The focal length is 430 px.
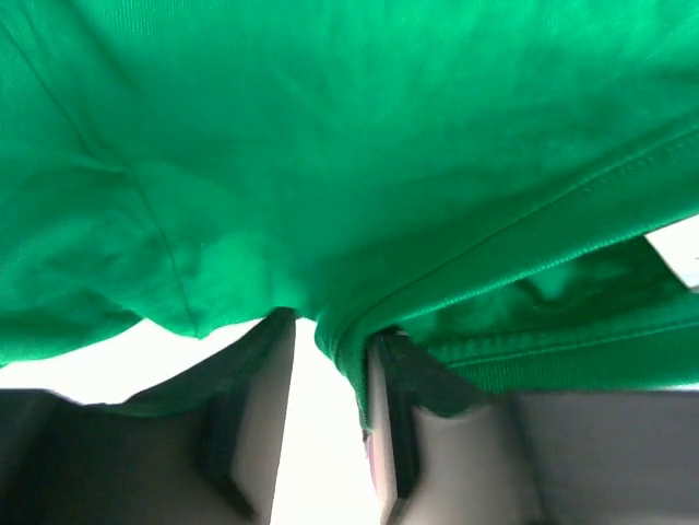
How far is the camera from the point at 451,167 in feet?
0.465

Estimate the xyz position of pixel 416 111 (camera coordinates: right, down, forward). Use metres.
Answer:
(0.022, -0.049, 0.132)

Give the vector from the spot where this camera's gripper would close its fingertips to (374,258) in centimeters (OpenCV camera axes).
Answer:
(1.6, -2.1, 0.3)

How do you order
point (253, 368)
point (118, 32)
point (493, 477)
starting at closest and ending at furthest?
point (493, 477) < point (253, 368) < point (118, 32)

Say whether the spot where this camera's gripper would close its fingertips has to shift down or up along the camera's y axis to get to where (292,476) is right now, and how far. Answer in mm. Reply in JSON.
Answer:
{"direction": "down", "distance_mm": 139}

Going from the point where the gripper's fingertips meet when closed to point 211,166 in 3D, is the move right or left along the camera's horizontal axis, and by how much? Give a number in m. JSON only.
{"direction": "left", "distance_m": 0.039}

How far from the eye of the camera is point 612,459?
30 millimetres

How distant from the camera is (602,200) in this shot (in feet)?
0.455

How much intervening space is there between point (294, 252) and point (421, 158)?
55 mm

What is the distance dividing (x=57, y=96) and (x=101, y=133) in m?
0.015

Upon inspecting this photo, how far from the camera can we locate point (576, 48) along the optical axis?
0.407 feet

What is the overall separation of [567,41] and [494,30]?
0.075ft

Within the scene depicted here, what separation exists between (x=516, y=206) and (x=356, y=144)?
0.192ft

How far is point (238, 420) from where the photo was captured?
79 millimetres

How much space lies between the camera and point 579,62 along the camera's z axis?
0.127m

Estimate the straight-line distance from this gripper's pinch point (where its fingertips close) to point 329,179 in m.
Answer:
0.047

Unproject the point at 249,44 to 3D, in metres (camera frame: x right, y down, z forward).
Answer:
(-0.027, -0.063, 0.119)

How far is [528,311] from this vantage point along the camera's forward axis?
0.173 meters

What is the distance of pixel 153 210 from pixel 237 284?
41 millimetres

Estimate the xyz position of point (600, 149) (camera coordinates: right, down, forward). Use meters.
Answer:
(0.086, -0.040, 0.142)

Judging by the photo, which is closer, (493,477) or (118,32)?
(493,477)

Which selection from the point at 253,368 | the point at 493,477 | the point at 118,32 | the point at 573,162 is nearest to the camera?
the point at 493,477

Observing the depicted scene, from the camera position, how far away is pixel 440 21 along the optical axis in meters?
0.116

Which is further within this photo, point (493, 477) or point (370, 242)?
point (370, 242)

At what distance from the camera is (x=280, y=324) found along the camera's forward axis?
12.5 centimetres

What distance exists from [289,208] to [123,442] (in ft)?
0.359
